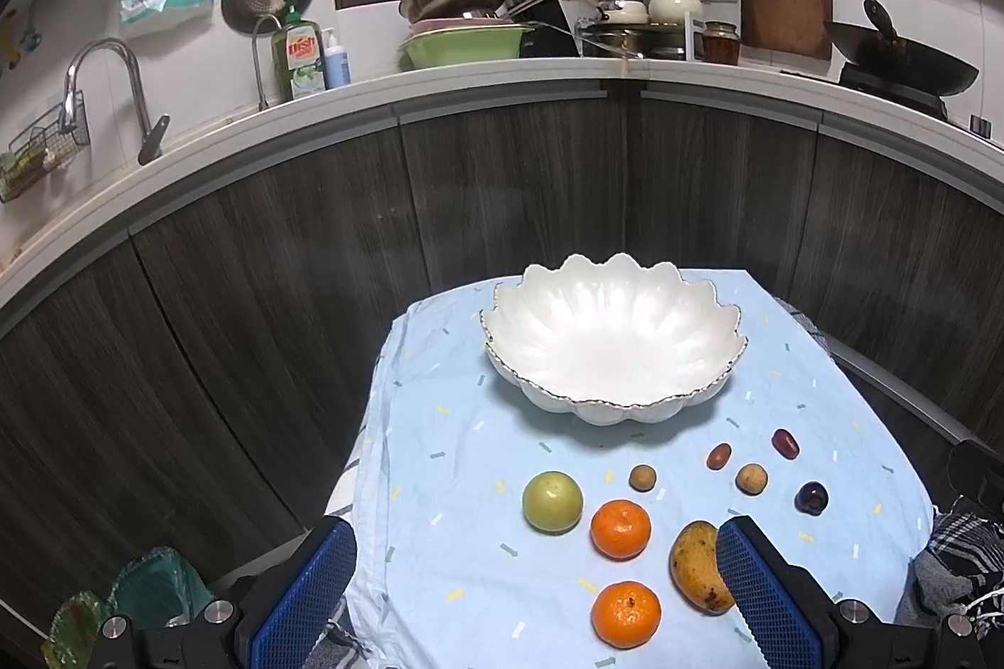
Distance, the dark plum seen at (x=810, y=499) to the white scalloped bowl seen at (x=616, y=345)?
Answer: 28.3cm
I'm about to grab the green fruit seen at (x=552, y=500). How wide is it?
Answer: 4.7cm
What distance is the white scalloped bowl seen at (x=616, y=345) from the camera at?
Answer: 51.3cm
In three-dimensional space, how far apart are the green fruit seen at (x=552, y=500) and the yellow mango seen at (x=696, y=577)?
Answer: 12.1cm
Distance of the light blue cloth seen at (x=470, y=652) from the lens?
Answer: 26.7cm
